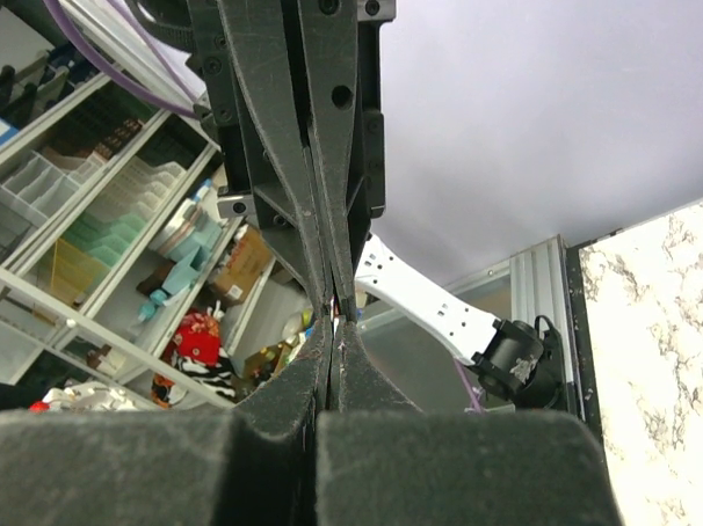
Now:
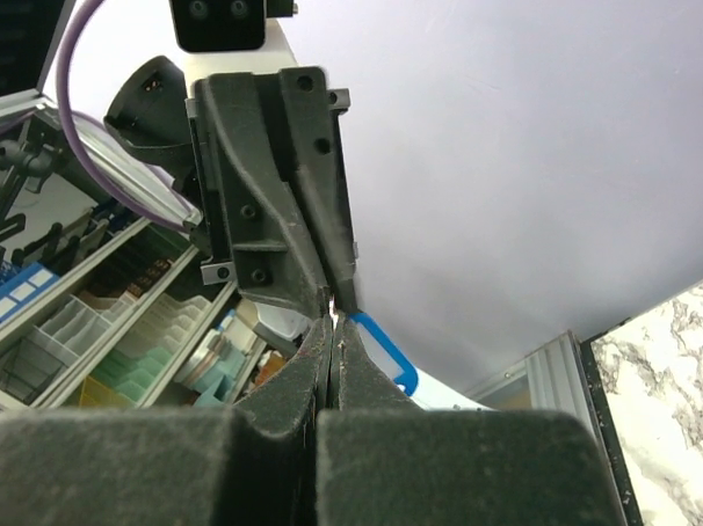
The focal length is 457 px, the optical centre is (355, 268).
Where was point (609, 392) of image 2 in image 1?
[589, 299]
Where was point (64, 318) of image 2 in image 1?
[28, 175]
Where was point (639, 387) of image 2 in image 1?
[620, 297]
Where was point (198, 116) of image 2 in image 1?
moved
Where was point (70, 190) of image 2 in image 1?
[22, 29]
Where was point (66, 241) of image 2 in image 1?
[21, 89]
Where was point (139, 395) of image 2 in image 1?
[114, 261]
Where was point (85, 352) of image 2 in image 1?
[54, 214]
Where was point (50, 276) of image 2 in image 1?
[7, 128]
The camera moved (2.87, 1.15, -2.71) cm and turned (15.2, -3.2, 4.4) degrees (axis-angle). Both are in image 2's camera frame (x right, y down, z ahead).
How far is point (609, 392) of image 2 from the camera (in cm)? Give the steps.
In image 1: (589, 299)
Lens distortion: small
Without the rotation = (589, 299) rotated by (-15.2, 3.2, -4.4) degrees = (642, 408)
Disparity in x = 642 - 609 = 33 px
Pixels from centre = 642 - 355 = 287 px
Depth = (focal length * move right - pixels from centre * move ahead) / disparity = (457 * 2.87 - 287 * (-2.71)) / 33 = (1311.59 - (-777.77)) / 33 = 2089.36 / 33 = 63.3 cm
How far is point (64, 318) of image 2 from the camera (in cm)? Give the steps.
In image 1: (28, 175)
Lens distortion: small
Without the rotation = (28, 175) rotated by (-15.2, 3.2, -4.4) degrees = (67, 322)
Disparity in y = 322 - 318 = 4 px, too small to triangulate
Depth by eye ~ 211.7 cm
